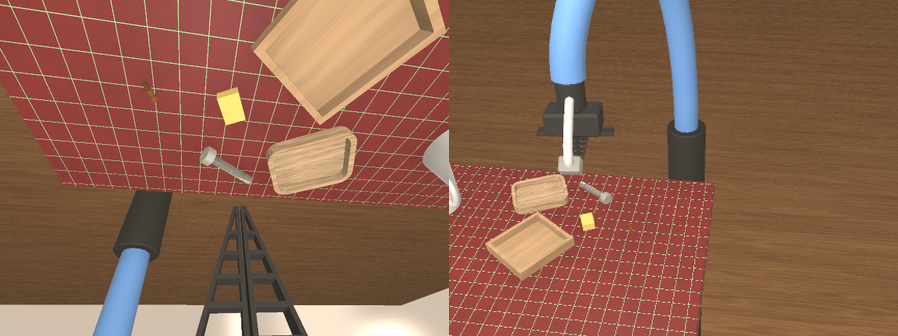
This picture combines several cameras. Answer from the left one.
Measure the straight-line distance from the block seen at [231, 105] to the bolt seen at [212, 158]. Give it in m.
The distance is about 0.066 metres.
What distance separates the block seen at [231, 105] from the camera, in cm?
Approximately 19.9 centimetres.
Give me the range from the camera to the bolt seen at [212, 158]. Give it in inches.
The bolt seen at [212, 158] sits about 9.3 inches away.
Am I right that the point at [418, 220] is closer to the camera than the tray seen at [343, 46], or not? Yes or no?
No
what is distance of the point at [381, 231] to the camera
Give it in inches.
Approximately 82.5 inches.
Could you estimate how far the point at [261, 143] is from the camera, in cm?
The point at [261, 143] sits about 24.9 centimetres away.
